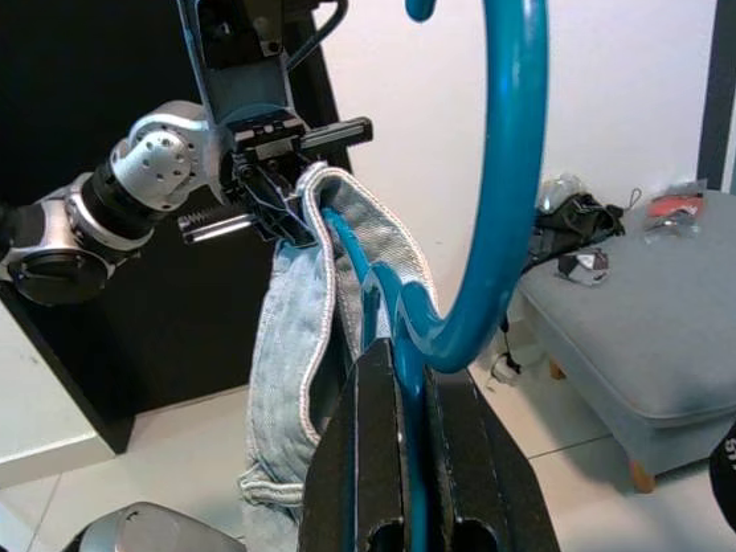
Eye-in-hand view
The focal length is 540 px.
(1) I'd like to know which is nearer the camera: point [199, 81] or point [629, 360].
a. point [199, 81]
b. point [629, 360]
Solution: a
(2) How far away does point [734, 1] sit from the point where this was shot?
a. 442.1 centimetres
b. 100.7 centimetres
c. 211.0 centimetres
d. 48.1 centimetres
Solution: b
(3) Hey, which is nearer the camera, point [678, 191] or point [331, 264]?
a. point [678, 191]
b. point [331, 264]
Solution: b
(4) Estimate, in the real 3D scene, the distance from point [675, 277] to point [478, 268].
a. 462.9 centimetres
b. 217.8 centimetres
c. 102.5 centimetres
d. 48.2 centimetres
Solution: c
